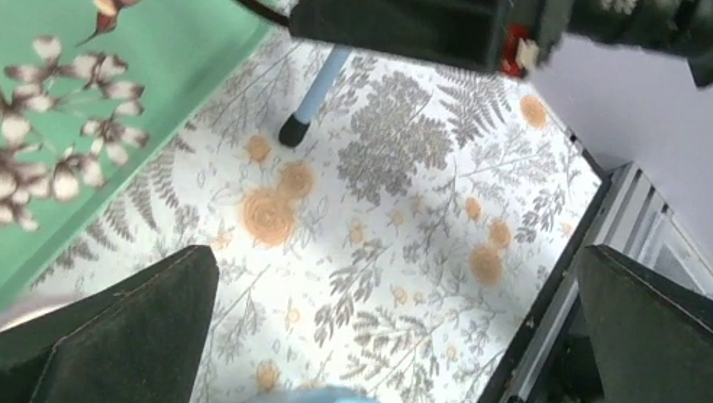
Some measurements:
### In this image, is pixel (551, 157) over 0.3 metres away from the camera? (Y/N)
Y

